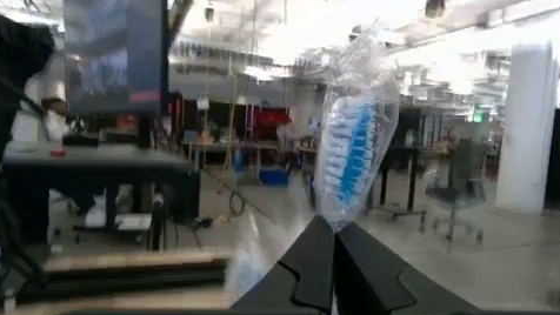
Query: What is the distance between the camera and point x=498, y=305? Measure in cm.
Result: 256.1 cm
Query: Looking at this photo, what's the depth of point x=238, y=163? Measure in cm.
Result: 573.7 cm
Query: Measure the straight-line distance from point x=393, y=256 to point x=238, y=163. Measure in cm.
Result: 569.7 cm
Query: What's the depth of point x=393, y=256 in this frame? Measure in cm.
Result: 7.6 cm
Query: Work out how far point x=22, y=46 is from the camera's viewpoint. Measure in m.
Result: 0.556 m
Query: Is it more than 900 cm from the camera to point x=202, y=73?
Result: Nope
